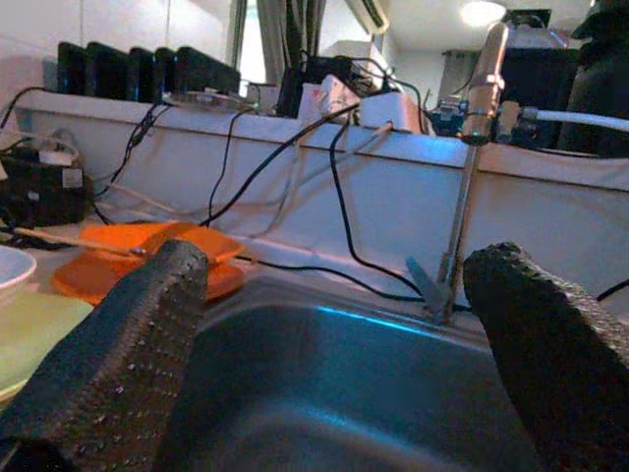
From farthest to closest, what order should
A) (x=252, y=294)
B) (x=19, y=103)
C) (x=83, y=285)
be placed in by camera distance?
(x=19, y=103) > (x=252, y=294) > (x=83, y=285)

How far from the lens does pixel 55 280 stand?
42.8 centimetres

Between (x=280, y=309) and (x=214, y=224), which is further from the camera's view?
(x=214, y=224)

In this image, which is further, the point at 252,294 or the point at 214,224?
the point at 214,224

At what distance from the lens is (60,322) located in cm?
33.6

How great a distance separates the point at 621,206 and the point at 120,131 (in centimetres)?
74.2

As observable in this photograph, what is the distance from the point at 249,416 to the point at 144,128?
18.32 inches

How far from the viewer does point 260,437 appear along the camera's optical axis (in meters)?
0.467

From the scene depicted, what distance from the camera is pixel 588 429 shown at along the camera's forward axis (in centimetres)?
6.2

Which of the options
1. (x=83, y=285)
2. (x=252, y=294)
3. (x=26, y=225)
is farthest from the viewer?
(x=26, y=225)

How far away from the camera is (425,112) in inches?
20.68

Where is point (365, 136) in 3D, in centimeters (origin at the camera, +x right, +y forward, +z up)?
(6.7, 50.9, 12.1)

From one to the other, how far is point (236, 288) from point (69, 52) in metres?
0.629

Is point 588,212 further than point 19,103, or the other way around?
point 19,103

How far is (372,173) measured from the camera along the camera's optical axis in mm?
528

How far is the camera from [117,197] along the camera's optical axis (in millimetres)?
709

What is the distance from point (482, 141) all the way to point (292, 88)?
1.267 ft

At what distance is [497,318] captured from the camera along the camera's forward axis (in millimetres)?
86

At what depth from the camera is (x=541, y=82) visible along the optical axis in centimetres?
53.5

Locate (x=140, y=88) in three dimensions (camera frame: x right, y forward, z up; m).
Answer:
(-0.323, 0.739, 0.265)

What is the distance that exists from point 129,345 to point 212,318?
0.380 metres

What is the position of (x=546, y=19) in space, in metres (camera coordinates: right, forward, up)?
(0.386, 0.649, 0.347)

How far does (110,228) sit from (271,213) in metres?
0.218
